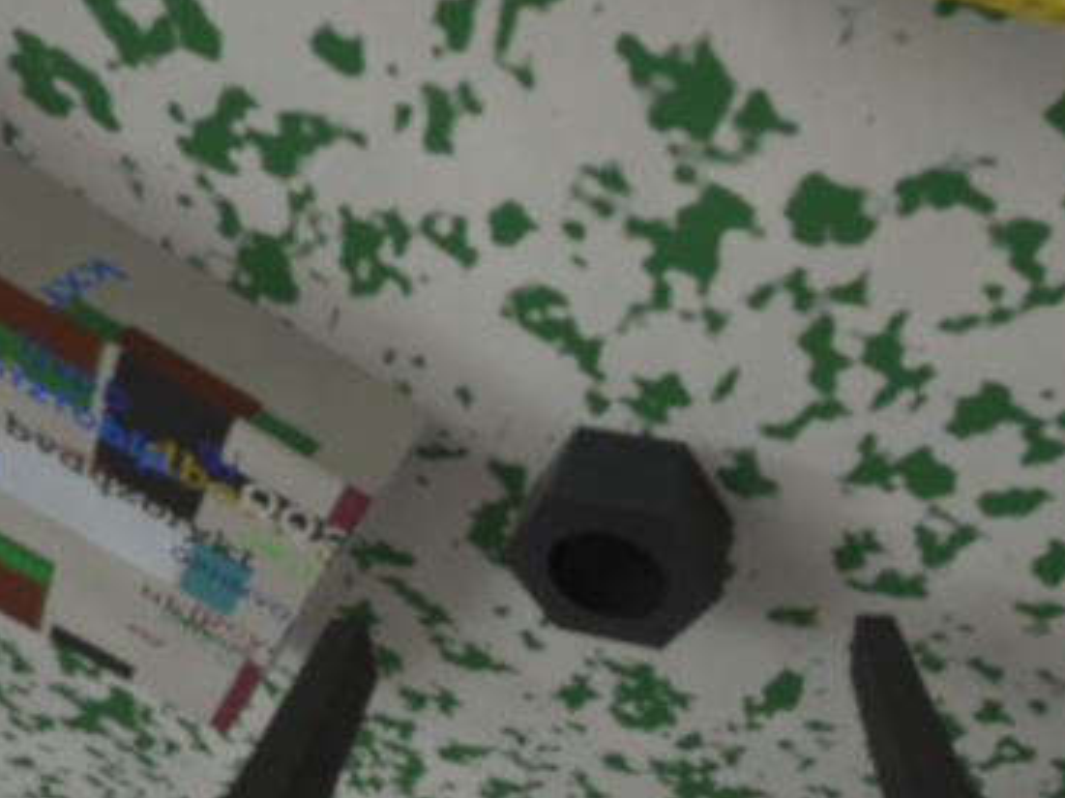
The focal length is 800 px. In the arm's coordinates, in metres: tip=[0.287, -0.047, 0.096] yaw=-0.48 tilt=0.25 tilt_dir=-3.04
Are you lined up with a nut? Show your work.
Nut: pixel (610, 570)
Spot straight below the gripper: (616, 626)
Error right in the picture ≈ -0.004 m
Error up in the picture ≈ 0.003 m
Picture right, in the arm's axes = (cos(yaw), sin(yaw)) = (cos(-0.48), sin(-0.48)) = (0.887, -0.462)
Picture up, in the arm's axes = (-sin(yaw), cos(yaw)) = (0.462, 0.887)
Move = error right × picture right + error up × picture up = -0.004 × (0.887, -0.462) + 0.003 × (0.462, 0.887) = (-0.002, 0.005) m
Target = tip + move = (0.287, -0.047) + (-0.002, 0.005) = (0.285, -0.042) m
Distance to move = √((-0.002)² + 0.005²) = 0.005 m
Lined up (within 0.02 m)? 0.005 < 0.02, so yes
